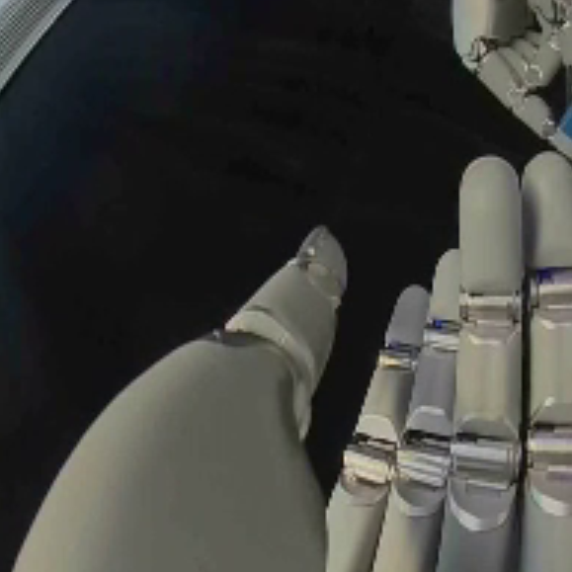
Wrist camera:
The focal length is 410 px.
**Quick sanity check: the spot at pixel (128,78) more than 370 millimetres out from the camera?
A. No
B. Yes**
B. Yes

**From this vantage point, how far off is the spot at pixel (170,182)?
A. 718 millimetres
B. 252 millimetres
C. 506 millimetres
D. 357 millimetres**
A. 718 millimetres

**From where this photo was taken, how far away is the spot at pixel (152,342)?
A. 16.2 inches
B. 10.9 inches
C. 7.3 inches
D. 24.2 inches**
D. 24.2 inches

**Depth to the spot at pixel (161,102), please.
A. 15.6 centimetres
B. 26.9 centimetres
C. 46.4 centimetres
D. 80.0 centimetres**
D. 80.0 centimetres

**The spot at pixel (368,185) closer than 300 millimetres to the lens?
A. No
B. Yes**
A. No

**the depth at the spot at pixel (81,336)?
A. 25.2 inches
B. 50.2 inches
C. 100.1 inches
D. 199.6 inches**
A. 25.2 inches

